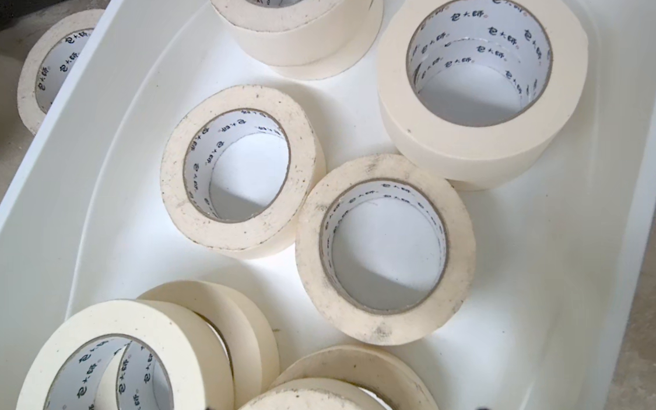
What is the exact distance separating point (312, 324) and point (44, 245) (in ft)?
0.605

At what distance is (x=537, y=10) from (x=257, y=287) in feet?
0.804

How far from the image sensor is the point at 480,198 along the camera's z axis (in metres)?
0.275

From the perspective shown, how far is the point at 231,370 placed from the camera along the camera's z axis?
0.797ft

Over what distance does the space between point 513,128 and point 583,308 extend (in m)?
0.092

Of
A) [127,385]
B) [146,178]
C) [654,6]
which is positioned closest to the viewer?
[654,6]

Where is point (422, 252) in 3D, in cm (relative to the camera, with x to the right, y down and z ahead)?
(6.7, 3.1, 27.4)

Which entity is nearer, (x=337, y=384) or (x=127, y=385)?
(x=337, y=384)

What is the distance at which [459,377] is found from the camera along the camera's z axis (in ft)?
0.816

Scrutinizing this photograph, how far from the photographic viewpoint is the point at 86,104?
0.866ft

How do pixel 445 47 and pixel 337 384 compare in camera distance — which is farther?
pixel 445 47

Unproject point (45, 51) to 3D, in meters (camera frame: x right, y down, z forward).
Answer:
(-0.243, -0.124, 0.346)

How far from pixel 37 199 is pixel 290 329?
180 millimetres

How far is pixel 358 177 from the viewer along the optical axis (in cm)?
25.8

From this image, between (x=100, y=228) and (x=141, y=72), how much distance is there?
11.2cm

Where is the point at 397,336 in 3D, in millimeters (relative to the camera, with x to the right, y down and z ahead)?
(42, 72, 229)

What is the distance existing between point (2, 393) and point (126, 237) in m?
0.116

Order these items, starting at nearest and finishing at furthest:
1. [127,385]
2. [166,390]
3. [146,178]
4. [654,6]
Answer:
[654,6] < [127,385] < [166,390] < [146,178]

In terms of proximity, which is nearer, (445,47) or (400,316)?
(400,316)

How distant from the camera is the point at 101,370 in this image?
0.258 metres

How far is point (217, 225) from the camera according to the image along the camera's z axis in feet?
0.884

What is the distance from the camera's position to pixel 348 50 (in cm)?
29.8

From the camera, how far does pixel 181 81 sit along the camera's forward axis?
1.055ft
